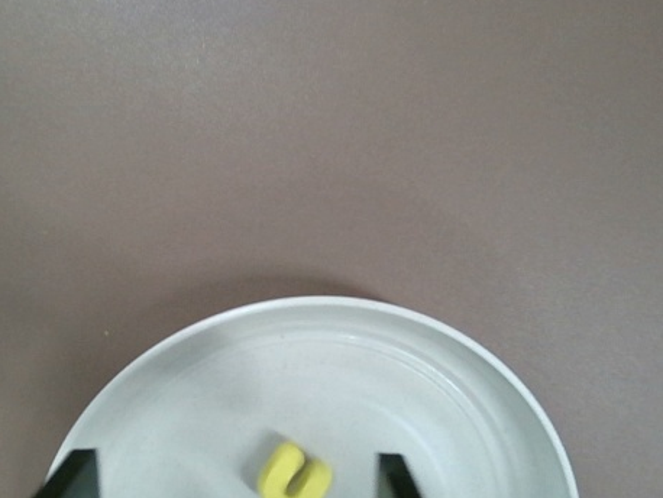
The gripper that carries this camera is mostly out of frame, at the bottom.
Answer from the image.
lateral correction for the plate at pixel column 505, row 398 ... Right.
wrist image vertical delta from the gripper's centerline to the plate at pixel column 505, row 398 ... 0.8 cm up.
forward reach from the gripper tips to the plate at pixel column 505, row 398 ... 4.0 cm.
